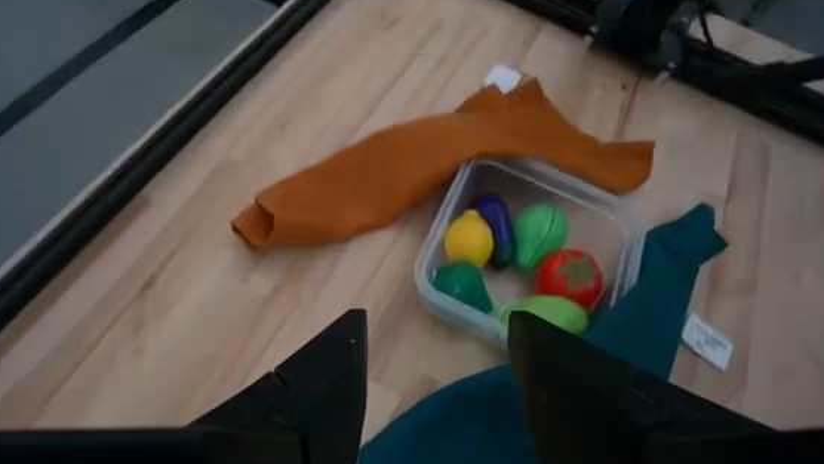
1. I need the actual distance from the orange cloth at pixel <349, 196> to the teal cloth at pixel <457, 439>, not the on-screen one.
23.5 centimeters
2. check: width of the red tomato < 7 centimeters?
yes
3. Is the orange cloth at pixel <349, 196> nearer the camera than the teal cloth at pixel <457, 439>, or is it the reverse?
the teal cloth
